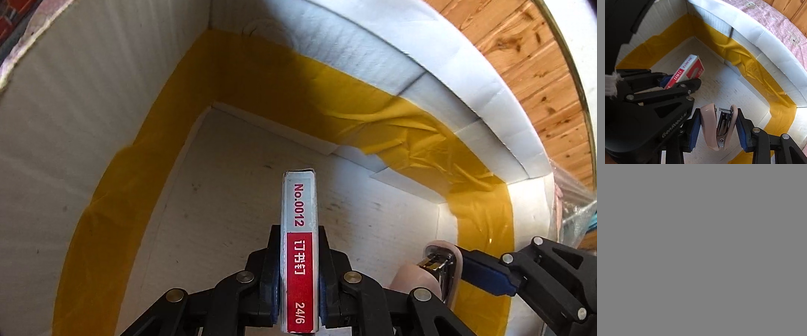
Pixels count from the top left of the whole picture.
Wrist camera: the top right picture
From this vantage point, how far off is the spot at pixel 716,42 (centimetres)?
Estimated at 14.4 cm.
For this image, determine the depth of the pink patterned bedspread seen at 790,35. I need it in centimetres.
The camera is 19.7 cm from the pink patterned bedspread seen at 790,35.
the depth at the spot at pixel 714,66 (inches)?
Its depth is about 7.4 in.
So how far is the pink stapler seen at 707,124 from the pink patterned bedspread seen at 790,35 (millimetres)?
Around 322 mm.
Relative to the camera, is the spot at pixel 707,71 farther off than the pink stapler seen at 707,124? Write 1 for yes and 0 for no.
1
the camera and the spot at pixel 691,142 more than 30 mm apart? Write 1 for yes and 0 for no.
1
